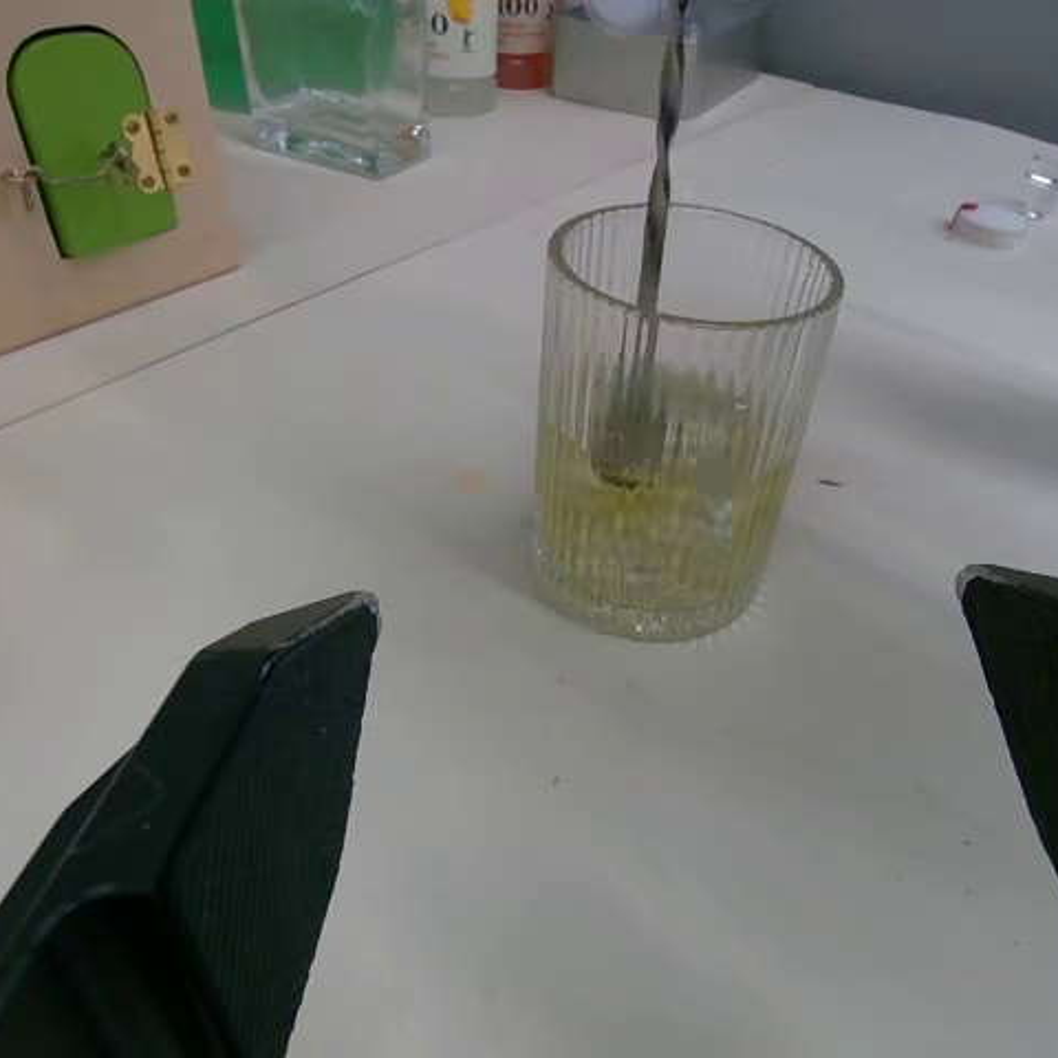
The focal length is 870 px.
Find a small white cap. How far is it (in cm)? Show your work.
Position in the image: (990, 225)
Endpoints: (954, 219), (1026, 231)
Span in the image = √((1026 - 954)² + (231 - 219)²) = 73 px
True span ≈ 3.8 cm
Depth = focal length · true span / span in the image = 870 · 3.8 / 73 = 45.3 cm
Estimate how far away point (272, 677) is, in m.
0.073
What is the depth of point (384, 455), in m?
0.291
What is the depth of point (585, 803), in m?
0.197
